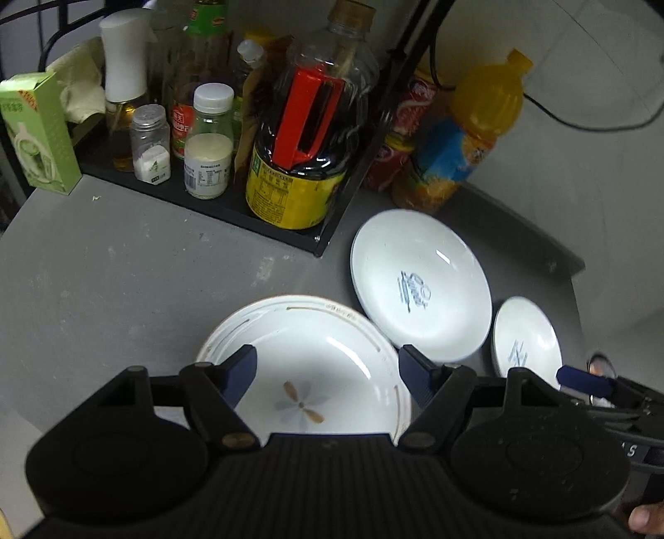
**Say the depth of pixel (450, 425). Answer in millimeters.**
~66 mm.

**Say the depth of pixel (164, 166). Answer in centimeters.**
~30.5 cm.

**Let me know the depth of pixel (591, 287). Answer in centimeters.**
~59.3 cm.

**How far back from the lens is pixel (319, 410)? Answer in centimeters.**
~26.8 cm.

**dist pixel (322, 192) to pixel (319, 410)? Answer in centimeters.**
~20.5 cm.

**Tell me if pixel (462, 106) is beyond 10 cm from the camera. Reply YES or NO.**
YES.

